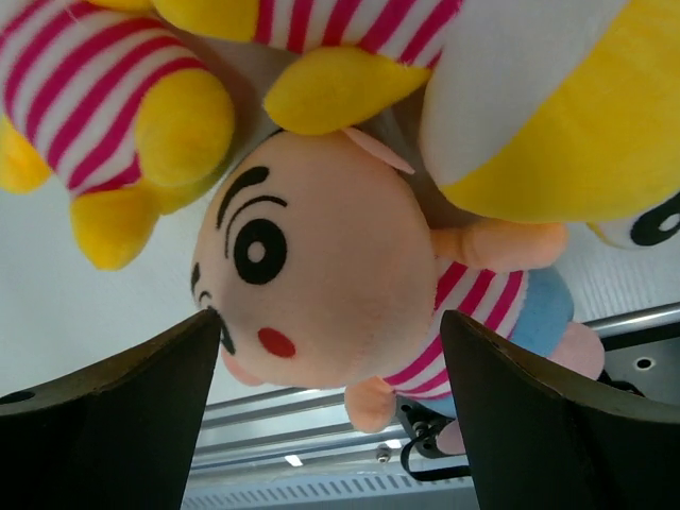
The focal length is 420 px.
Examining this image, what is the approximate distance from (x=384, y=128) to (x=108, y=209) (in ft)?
0.400

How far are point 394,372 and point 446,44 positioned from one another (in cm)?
11.3

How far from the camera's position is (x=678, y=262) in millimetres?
201

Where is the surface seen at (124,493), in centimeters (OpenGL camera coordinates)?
(-4.2, -4.6, -8.1)

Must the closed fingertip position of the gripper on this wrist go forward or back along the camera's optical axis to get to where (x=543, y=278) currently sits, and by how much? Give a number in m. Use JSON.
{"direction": "forward", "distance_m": 0.025}

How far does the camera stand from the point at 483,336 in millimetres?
112

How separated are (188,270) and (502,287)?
188mm

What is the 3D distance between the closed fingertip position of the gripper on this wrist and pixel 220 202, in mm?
57

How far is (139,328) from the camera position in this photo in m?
0.300

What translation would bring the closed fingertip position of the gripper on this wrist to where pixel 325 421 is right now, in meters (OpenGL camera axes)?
(-0.007, -0.104, -0.167)

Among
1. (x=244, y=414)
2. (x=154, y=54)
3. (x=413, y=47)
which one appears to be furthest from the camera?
(x=244, y=414)

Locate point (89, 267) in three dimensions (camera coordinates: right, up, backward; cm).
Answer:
(-16.8, -0.6, -27.7)

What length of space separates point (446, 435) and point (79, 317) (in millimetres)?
279

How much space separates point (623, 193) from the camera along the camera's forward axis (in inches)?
4.58

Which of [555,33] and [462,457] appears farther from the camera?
[462,457]

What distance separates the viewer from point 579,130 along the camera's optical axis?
0.108m

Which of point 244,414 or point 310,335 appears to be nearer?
point 310,335

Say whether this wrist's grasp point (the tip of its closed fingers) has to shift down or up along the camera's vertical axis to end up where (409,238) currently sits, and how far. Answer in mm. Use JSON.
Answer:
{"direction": "up", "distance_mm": 27}

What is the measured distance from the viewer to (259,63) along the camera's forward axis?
0.186 m

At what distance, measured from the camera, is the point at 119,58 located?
0.142 metres

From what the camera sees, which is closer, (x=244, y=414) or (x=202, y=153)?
(x=202, y=153)

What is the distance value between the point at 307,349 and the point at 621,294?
0.582 feet

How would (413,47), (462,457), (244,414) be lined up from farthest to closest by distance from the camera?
(244,414), (462,457), (413,47)

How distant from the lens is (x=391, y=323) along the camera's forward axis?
14.0 cm

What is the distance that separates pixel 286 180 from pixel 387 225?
36 millimetres

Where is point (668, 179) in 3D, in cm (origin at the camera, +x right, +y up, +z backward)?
(9.1, 2.2, -11.4)

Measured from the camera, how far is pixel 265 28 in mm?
119
